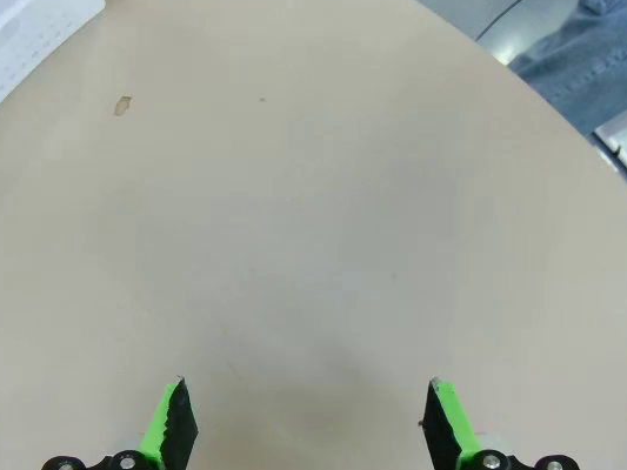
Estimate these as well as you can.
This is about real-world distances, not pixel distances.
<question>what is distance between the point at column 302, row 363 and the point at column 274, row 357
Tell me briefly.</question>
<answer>They're about 1.7 cm apart.</answer>
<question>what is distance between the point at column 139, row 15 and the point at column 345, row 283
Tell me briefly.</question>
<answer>They're about 25.8 cm apart.</answer>
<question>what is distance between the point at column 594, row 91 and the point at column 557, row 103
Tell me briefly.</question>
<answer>They're about 8.9 cm apart.</answer>
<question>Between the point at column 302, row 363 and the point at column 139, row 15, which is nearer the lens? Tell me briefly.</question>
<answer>The point at column 302, row 363, it seems.</answer>
